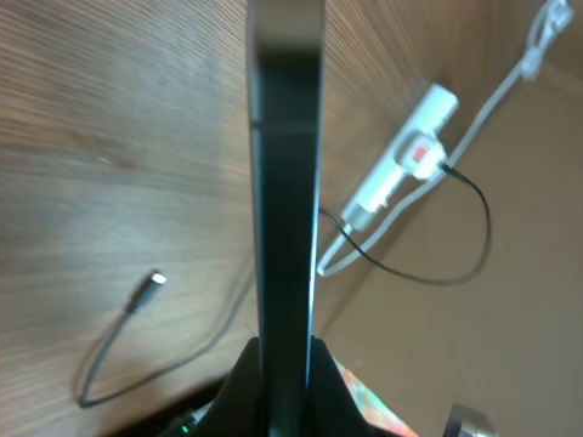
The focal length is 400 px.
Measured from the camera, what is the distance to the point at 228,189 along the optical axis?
0.305 meters

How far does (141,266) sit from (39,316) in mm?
70

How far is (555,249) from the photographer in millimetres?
756

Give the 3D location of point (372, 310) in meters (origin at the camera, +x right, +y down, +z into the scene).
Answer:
(0.191, 0.217, 0.934)

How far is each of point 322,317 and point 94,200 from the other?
0.693 meters

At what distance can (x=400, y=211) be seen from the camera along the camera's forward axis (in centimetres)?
76.2

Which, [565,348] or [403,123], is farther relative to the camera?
[565,348]

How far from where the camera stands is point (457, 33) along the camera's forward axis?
42.9cm

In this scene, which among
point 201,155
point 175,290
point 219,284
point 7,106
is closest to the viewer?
point 7,106

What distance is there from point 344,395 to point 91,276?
23.6 cm

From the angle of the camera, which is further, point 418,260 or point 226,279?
point 418,260

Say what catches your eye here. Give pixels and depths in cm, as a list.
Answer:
- white lead (528, 66): 72.3 cm

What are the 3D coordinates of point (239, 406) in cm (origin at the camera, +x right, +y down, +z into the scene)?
(-0.8, 3.0, 6.2)

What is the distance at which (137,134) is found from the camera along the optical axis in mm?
212

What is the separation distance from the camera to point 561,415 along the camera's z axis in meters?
0.744

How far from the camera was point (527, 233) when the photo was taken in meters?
0.779

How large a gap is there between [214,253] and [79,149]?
0.573 feet

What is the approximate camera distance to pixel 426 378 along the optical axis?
2.856 feet
